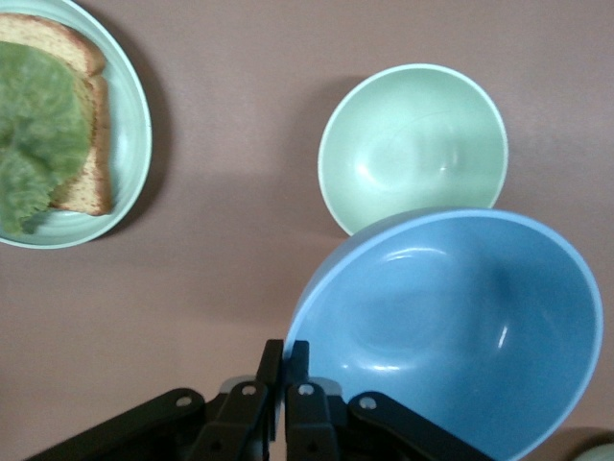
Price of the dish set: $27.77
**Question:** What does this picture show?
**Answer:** A black gripper holds the rim of a blue bowl beside a pale green bowl, with bread and a lettuce leaf on a pale green plate nearby.

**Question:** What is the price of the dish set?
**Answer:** $27.77

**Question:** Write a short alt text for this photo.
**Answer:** A robot gripper grasps a blue bowl on a table with other pale green dishes.

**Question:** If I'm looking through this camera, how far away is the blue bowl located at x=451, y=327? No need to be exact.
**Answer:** 192 millimetres

